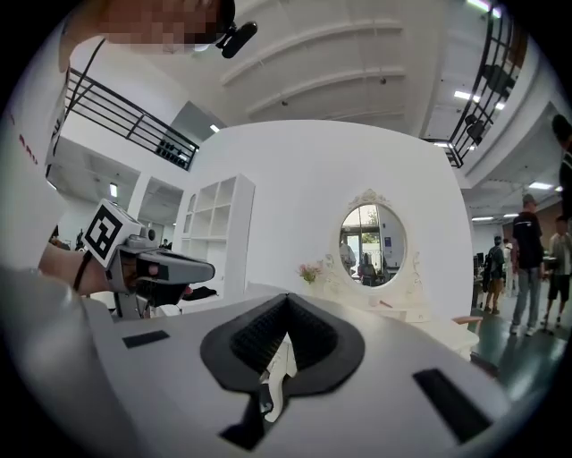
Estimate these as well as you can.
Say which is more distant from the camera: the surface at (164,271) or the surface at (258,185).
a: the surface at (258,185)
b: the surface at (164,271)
a
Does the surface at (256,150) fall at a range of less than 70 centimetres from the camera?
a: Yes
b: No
b
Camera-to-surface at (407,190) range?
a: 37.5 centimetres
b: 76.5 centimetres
b
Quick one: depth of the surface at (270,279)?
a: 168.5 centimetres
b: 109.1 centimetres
b
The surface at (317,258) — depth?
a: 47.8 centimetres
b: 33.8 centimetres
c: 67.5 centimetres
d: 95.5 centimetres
d
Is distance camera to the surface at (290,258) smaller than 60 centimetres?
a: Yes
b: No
b
